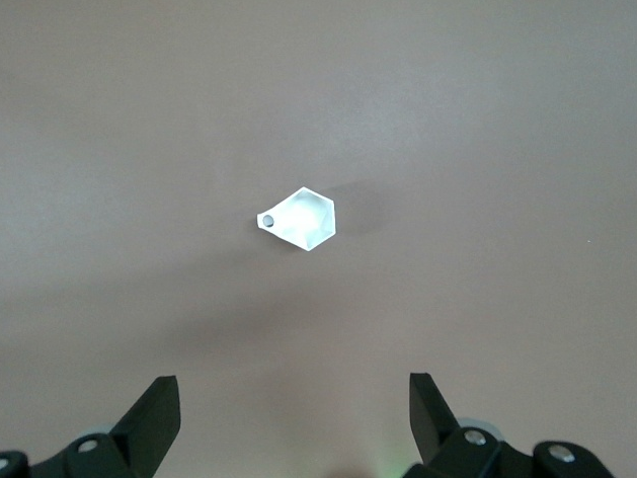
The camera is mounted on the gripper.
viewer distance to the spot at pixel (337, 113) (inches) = 23.5
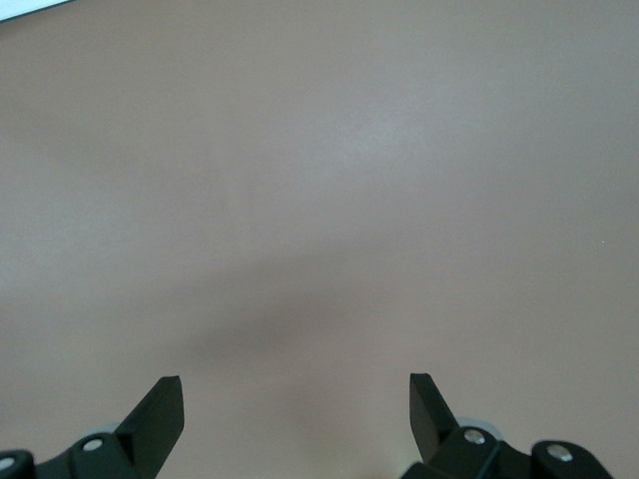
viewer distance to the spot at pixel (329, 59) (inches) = 23.1
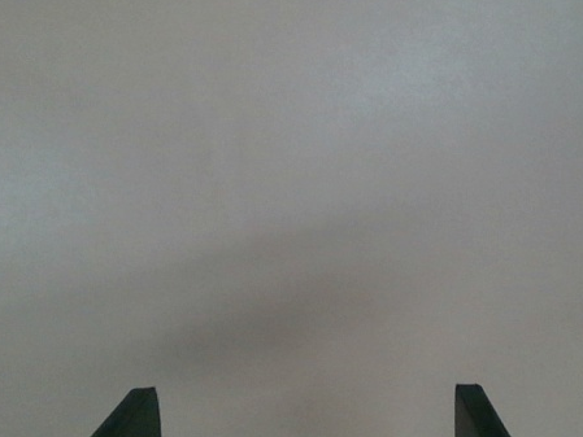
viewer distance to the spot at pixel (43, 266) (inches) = 27.3
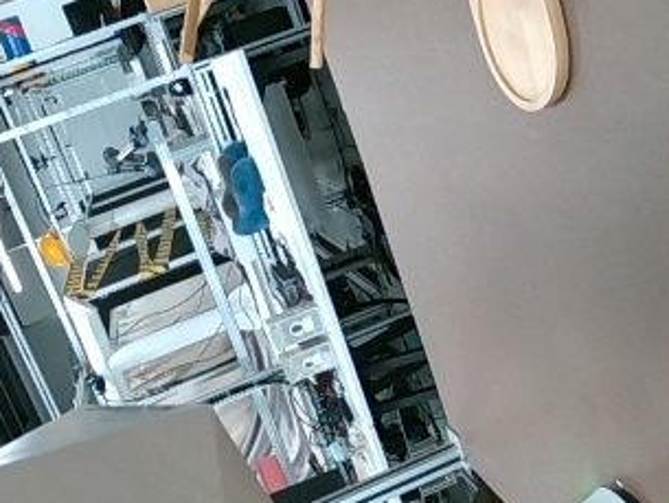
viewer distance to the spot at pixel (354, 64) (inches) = 54.1
